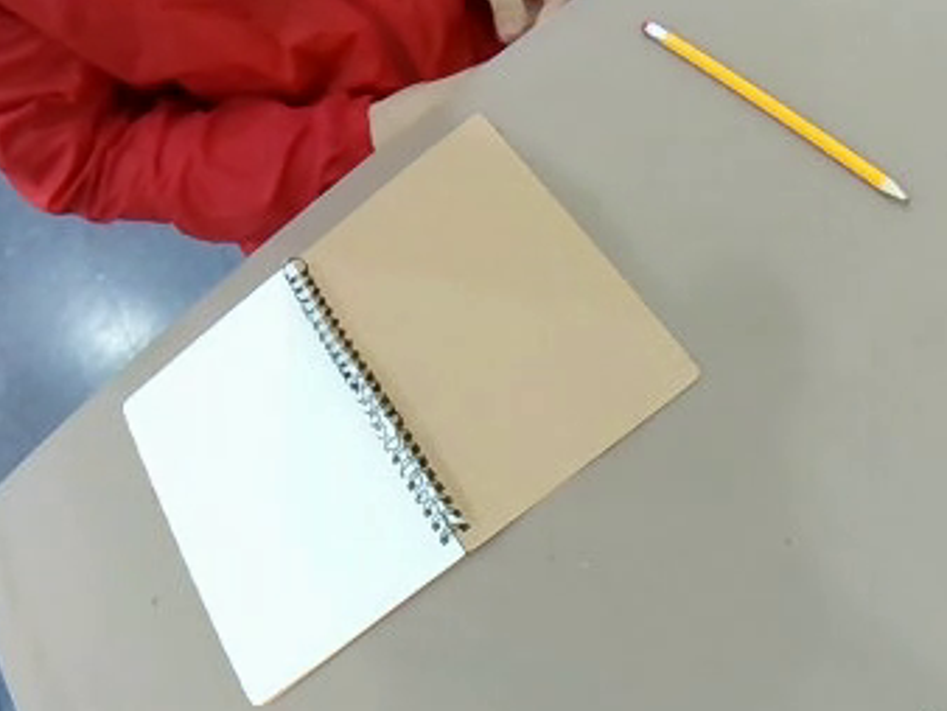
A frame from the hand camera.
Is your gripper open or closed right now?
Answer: Can't tell, it isn't in view
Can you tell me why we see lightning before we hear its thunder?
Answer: Light travels much faster than sound, so the flash reaches us first.
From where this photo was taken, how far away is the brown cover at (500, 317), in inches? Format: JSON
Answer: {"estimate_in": 20.2}
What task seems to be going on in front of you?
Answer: It looks like handling or setting out a spiral notebook, which lies open on a table near a pencil.
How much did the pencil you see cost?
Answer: Can't tell from the photo
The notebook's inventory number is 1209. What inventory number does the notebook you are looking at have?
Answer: The notebook's inventory number is 1209.
